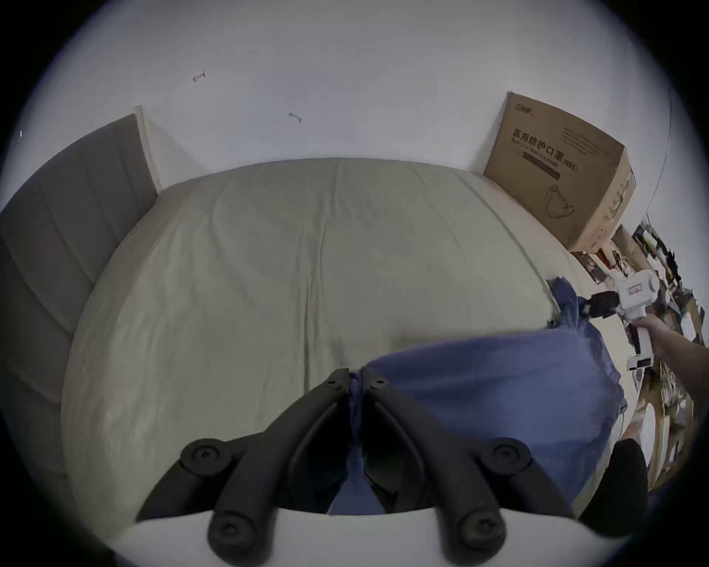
The distance between the lens and the surface at column 472, row 381 is 21.4 cm.
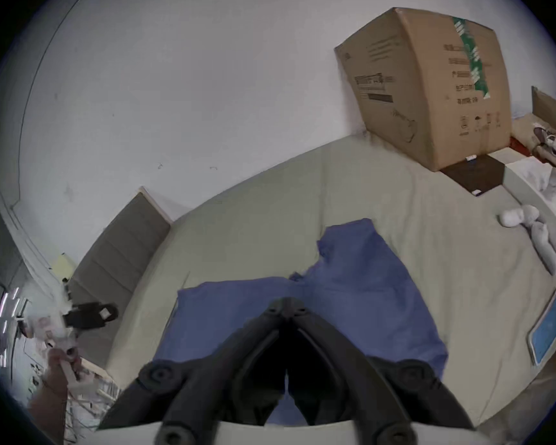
The distance between the lens and the surface at column 218, row 249 is 68.3 cm.
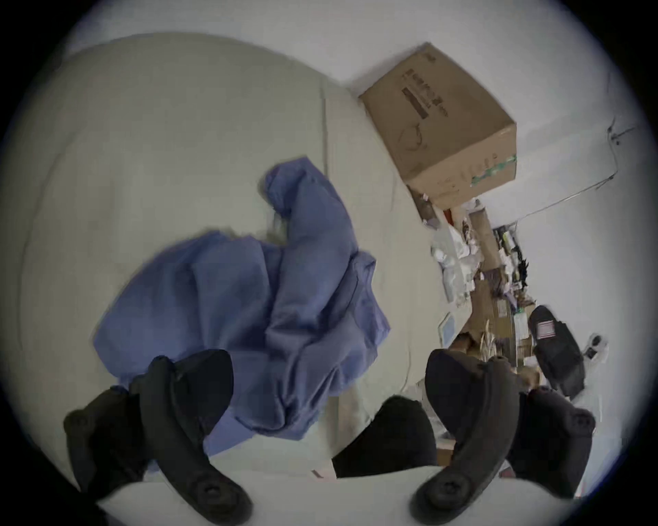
The distance between the lens and the surface at column 415, row 335 is 41.6 cm.
